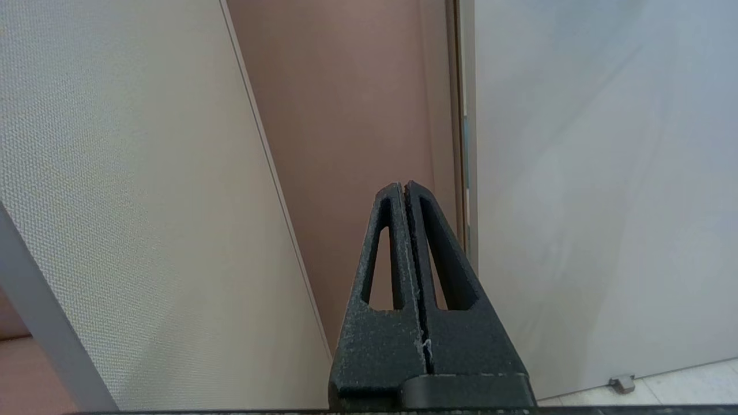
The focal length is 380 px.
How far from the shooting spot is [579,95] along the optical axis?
508mm

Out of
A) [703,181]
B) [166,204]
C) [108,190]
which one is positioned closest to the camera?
[108,190]

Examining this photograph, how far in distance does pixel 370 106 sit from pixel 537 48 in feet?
0.785

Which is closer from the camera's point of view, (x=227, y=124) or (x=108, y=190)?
(x=108, y=190)

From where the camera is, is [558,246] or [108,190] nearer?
[108,190]

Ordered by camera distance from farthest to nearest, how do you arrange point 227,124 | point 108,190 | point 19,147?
point 227,124
point 108,190
point 19,147

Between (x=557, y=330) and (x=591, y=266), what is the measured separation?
0.517 feet

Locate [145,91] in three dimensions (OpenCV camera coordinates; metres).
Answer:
(-0.158, -0.086, 0.261)

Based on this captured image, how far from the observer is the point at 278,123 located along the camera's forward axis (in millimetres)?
583

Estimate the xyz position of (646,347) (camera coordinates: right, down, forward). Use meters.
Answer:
(0.567, 0.275, 0.761)

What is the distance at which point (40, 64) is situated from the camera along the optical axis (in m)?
0.178

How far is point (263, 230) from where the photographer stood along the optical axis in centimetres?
46.7

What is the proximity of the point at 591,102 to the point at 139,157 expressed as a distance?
54.4cm

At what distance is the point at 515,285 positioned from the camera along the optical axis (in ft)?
2.191

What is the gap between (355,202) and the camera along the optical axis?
65.6 centimetres

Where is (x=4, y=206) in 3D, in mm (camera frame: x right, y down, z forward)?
(-149, -3, 152)

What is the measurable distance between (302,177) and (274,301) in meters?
0.237

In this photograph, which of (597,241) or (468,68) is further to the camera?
(597,241)

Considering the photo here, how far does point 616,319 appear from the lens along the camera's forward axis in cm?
72.1

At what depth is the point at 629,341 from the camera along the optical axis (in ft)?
2.469

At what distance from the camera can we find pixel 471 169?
1.830 feet

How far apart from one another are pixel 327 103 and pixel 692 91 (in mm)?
512

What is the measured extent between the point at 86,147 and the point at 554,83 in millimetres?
519
